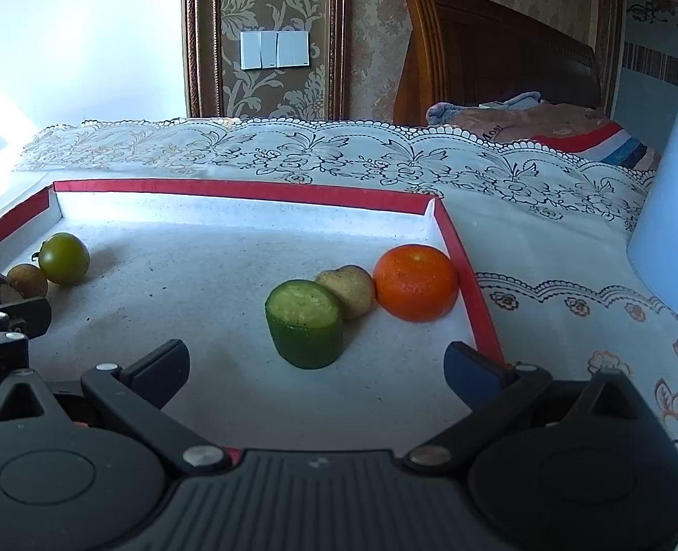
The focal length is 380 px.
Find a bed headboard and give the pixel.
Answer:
[494,51]

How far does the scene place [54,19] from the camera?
19.59 inches

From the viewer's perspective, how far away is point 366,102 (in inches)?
41.31

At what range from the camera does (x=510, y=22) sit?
115.0 centimetres

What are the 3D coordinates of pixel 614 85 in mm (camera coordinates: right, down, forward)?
(2320, -1502, 2313)

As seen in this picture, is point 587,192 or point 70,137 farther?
point 70,137

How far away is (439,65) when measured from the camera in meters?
0.965

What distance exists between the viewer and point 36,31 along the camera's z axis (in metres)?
0.488

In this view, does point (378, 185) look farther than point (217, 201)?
Yes

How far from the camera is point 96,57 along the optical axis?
0.596 meters

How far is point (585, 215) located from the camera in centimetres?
32.9

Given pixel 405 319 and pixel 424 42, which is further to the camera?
pixel 424 42

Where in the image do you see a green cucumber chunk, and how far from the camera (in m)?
(304,331), 0.155 m

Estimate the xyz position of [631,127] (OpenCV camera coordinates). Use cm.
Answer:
(254.6, -120.1, 244.8)

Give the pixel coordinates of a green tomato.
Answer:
[64,258]

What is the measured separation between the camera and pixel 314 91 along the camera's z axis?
887 millimetres

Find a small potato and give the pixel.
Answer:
(347, 290)

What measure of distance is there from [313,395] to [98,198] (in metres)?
0.235

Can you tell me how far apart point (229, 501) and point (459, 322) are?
162mm

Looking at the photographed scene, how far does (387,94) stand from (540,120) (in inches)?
20.07

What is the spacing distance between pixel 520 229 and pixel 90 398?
0.305m

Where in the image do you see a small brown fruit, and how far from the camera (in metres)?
(28, 279), 0.169 metres
